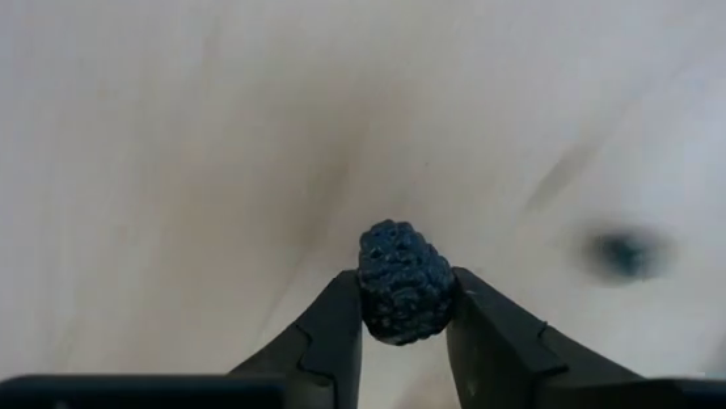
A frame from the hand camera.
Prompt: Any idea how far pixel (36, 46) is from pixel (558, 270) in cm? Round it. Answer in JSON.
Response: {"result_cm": 17}

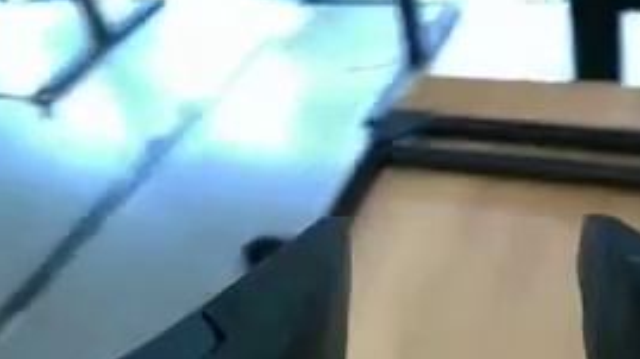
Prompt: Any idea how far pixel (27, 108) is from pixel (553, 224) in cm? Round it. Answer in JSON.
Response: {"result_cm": 258}

